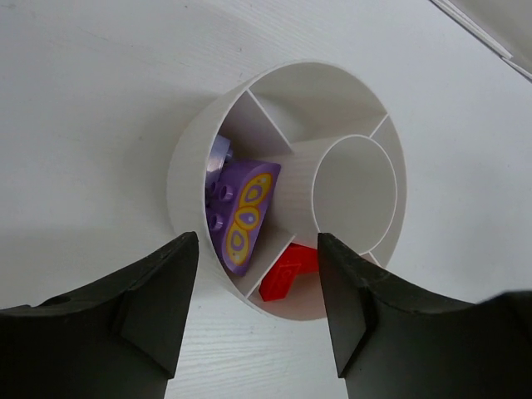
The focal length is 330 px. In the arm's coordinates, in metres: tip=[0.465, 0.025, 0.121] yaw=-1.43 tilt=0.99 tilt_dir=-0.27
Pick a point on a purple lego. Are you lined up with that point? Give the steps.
Purple lego: pixel (241, 195)
Spot straight below the gripper: (235, 235)
Offset right in the picture ≈ 0.002 m
Offset up in the picture ≈ 0.021 m
Picture right, in the arm's axes = (cos(yaw), sin(yaw)) = (cos(-1.43), sin(-1.43)) = (0.140, -0.990)
Picture up, in the arm's axes = (-sin(yaw), cos(yaw)) = (0.990, 0.140)
Move = offset right * picture right + offset up * picture up = 0.002 * (0.140, -0.990) + 0.021 * (0.990, 0.140) = (0.021, 0.001) m
Target = tip + move = (0.465, 0.025) + (0.021, 0.001) = (0.486, 0.026) m
Distance to move = sqrt(0.021^2 + 0.001^2) = 0.021 m
Lined up (within 0.02 m)? 0.021 >= 0.02, so no
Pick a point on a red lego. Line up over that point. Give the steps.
Red lego: pixel (298, 259)
Spot straight below the gripper: (235, 235)
Offset right in the picture ≈ 0.048 m
Offset up in the picture ≈ -0.019 m
Picture right, in the arm's axes = (cos(yaw), sin(yaw)) = (cos(-1.43), sin(-1.43)) = (0.140, -0.990)
Picture up, in the arm's axes = (-sin(yaw), cos(yaw)) = (0.990, 0.140)
Move = offset right * picture right + offset up * picture up = 0.048 * (0.140, -0.990) + (-0.019) * (0.990, 0.140) = (-0.012, -0.050) m
Target = tip + move = (0.465, 0.025) + (-0.012, -0.050) = (0.453, -0.025) m
Distance to move = sqrt((-0.012)^2 + (-0.050)^2) = 0.051 m
Lined up before the move (within 0.02 m)? 0.051 >= 0.02, so no
